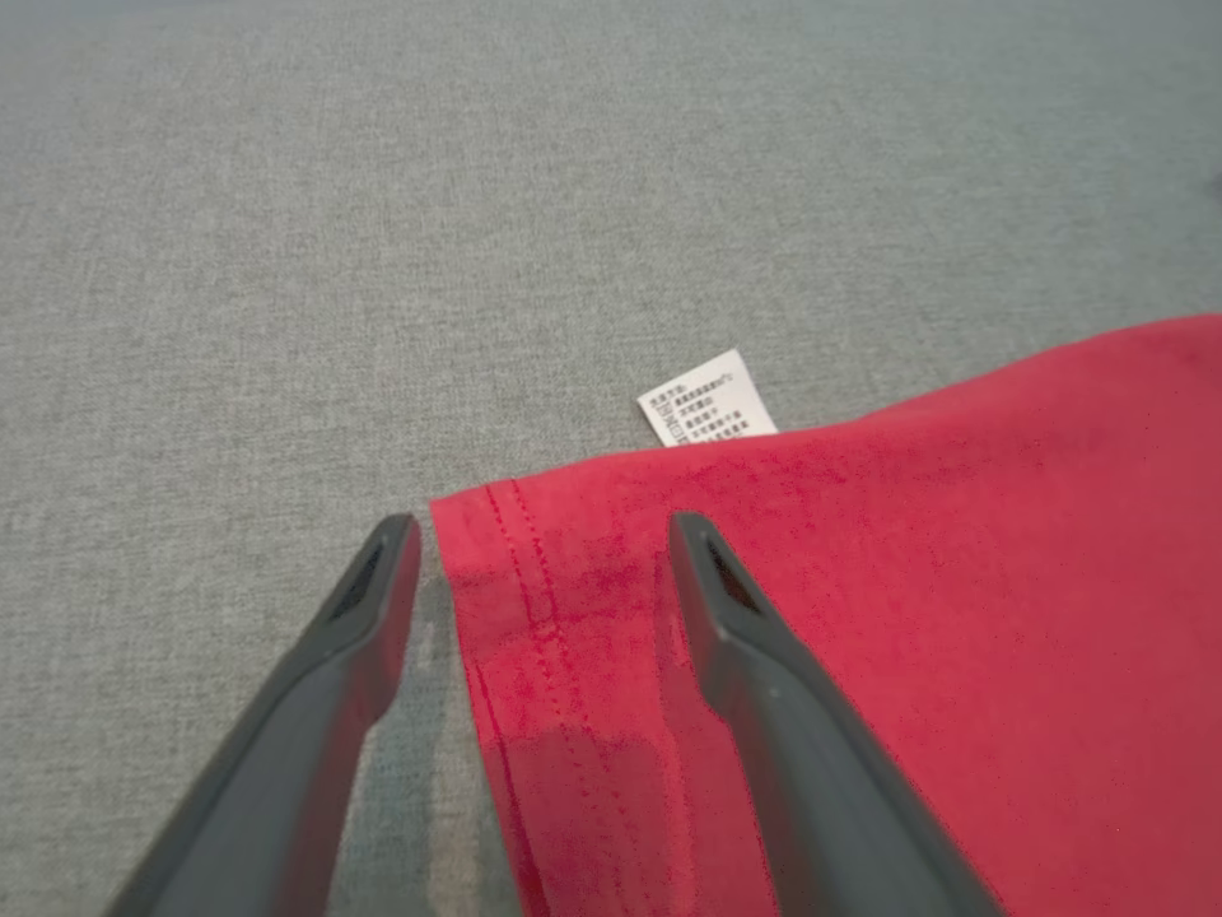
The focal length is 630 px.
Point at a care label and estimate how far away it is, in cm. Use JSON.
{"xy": [708, 398], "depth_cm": 15.1}
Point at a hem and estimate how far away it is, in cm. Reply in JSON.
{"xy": [509, 611], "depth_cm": 12.2}
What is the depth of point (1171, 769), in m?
0.11
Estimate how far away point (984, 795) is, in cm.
11.2
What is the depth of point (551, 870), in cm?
10.7
